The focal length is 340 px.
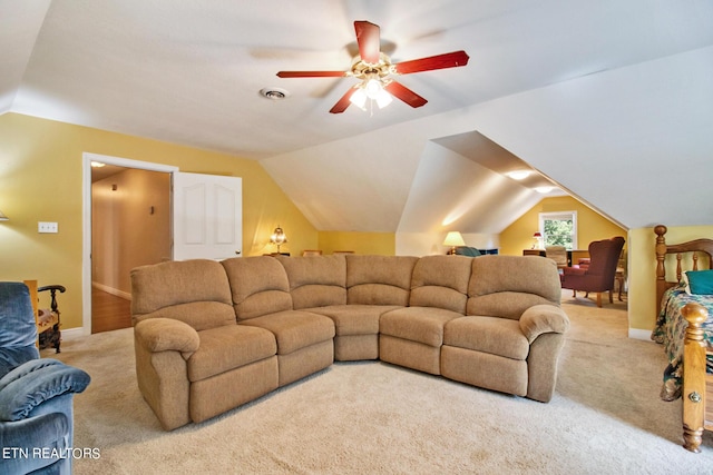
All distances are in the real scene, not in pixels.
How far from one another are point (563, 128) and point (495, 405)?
2.64 metres

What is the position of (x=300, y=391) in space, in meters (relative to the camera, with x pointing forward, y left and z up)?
(2.59, 0.42, -1.16)

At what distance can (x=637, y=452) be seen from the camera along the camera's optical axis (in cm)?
185

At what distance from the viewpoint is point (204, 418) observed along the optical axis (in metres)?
2.12

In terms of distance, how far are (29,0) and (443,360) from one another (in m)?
3.43

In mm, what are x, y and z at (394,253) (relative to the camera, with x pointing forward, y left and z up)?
(5727, -640, -260)

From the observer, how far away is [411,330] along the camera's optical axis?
115 inches

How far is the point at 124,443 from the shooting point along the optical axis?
6.37ft

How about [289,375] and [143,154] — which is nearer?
[289,375]

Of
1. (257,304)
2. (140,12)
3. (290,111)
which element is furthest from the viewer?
(290,111)

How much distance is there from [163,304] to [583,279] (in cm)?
604

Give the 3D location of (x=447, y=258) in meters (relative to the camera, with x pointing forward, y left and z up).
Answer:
(3.48, -0.92, -0.21)

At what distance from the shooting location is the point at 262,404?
7.83 feet

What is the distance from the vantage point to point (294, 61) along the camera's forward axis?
2668mm

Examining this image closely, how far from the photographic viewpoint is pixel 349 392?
256cm

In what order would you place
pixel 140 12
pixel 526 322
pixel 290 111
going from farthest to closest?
pixel 290 111
pixel 526 322
pixel 140 12

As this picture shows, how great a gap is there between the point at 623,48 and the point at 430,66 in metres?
1.53

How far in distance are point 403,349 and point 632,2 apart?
2.80 m

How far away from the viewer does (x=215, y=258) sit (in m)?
5.14

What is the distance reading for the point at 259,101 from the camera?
341 centimetres

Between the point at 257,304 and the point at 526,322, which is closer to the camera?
the point at 526,322

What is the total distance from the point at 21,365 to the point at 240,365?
1.09m

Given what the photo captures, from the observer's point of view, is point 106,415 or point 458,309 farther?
point 458,309
